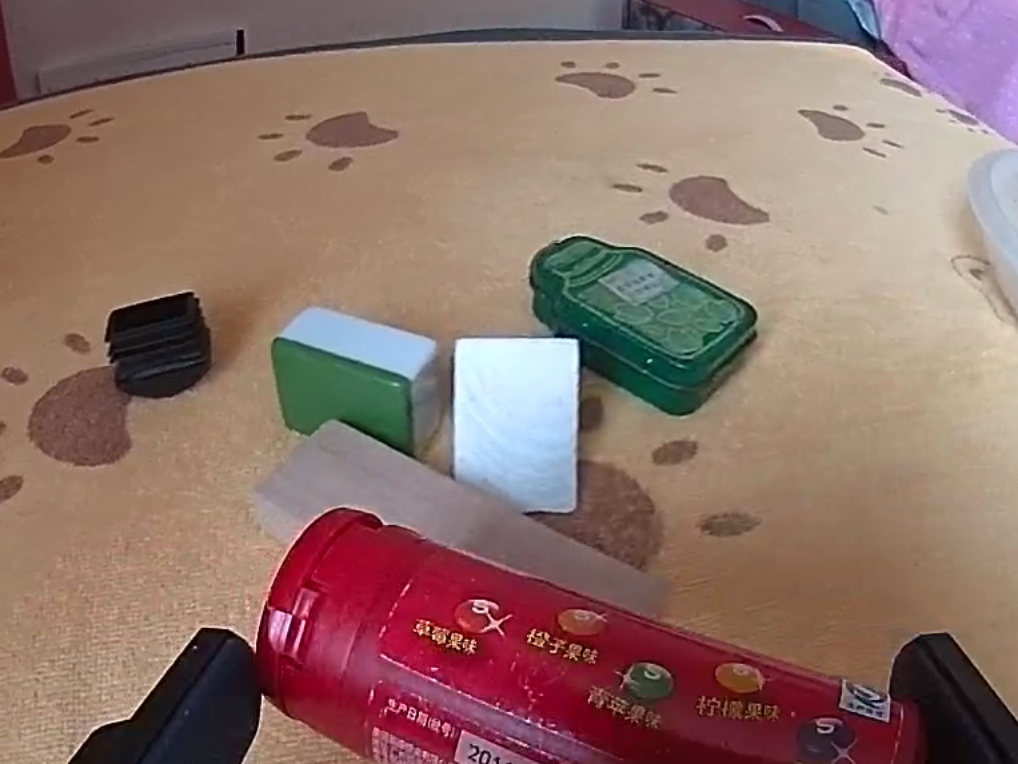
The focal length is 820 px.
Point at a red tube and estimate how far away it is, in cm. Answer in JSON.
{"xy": [583, 715], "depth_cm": 9.6}
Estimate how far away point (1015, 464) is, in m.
0.227
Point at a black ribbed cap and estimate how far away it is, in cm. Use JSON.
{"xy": [159, 341], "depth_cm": 20.4}
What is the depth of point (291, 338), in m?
0.195
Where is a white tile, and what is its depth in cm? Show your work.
Location: (517, 421)
Endpoints: (450, 424), (579, 426)
Size in pixels = √((579 − 450)² + (426 − 424)²) = 129 px
Actual size ≈ 3.1 cm
Depth = focal length × actual size ÷ size in pixels = 820 × 3.1 ÷ 129 = 19.7 cm
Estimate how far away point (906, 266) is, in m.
0.309
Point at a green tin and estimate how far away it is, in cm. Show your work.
Location: (643, 321)
Endpoints: (530, 262), (732, 371)
Size in pixels = √((732 − 530)² + (371 − 262)²) = 230 px
Actual size ≈ 6.8 cm
Depth = focal length × actual size ÷ size in pixels = 820 × 6.8 ÷ 230 = 24.2 cm
